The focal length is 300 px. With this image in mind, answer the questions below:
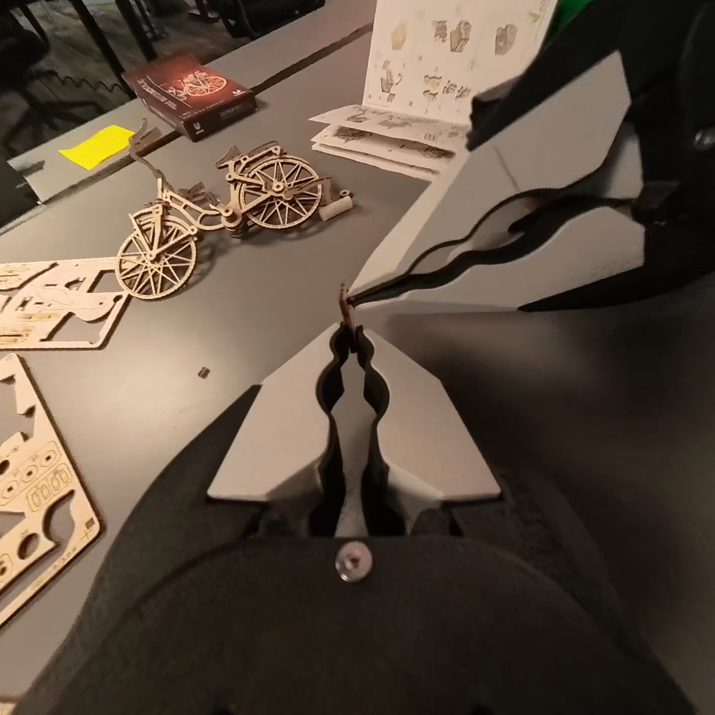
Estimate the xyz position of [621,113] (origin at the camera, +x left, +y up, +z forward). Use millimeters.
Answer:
(-75, 69, 85)

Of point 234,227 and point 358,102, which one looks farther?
point 358,102

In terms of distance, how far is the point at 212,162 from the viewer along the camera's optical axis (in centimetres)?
32.0

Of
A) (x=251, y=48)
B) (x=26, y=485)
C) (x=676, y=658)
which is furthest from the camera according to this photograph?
(x=251, y=48)

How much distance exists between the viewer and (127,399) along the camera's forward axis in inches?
7.54

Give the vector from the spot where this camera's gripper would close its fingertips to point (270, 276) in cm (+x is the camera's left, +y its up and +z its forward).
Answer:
(6.6, 4.6, 7.5)

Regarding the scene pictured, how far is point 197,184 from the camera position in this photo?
278 mm

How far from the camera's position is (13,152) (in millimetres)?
1999

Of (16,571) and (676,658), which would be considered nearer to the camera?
(676,658)

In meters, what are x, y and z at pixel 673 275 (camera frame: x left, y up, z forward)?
(-0.109, 0.028, 0.103)

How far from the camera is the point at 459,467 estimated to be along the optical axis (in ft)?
0.231

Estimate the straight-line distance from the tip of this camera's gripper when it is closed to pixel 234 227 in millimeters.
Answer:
152

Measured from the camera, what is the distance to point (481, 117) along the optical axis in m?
0.121

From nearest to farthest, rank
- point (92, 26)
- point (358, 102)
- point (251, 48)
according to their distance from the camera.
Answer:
point (358, 102), point (251, 48), point (92, 26)

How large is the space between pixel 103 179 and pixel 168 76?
7.90 inches

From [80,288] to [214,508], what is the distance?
28.3cm

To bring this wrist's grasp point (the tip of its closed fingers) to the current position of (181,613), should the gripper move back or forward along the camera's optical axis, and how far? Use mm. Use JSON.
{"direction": "back", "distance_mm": 108}

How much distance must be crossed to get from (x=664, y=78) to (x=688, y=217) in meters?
0.040

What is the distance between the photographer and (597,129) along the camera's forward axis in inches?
3.43

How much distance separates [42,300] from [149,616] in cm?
31.3

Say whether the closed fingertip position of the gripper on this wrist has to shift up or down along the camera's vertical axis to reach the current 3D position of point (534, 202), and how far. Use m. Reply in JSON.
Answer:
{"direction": "up", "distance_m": 0.054}

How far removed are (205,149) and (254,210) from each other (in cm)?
17.2

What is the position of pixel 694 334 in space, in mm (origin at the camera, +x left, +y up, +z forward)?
(-181, 12, 161)

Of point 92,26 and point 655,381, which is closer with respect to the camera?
point 655,381

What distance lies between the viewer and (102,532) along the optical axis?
154 millimetres

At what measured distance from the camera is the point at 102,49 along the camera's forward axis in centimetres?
165.5
